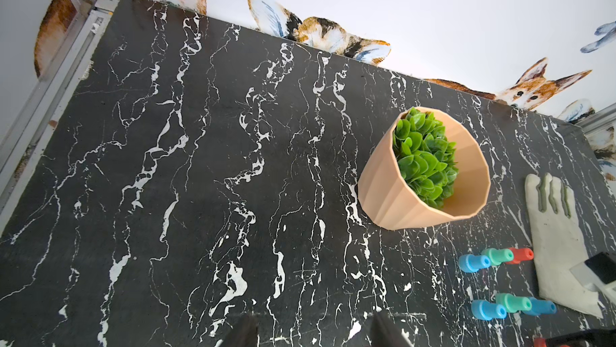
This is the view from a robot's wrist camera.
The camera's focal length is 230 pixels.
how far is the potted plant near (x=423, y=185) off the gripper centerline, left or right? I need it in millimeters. Right: 119 millimeters
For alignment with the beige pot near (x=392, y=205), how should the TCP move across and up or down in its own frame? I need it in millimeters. Right: 90 millimeters / down: 41 millimeters
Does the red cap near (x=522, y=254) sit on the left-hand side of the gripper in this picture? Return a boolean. False
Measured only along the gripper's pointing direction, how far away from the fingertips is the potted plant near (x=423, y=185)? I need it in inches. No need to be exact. 7 inches
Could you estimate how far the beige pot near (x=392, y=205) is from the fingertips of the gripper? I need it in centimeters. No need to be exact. 20 centimeters
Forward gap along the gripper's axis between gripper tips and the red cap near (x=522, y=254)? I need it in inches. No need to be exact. 9 inches
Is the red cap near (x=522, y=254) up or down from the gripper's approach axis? Down
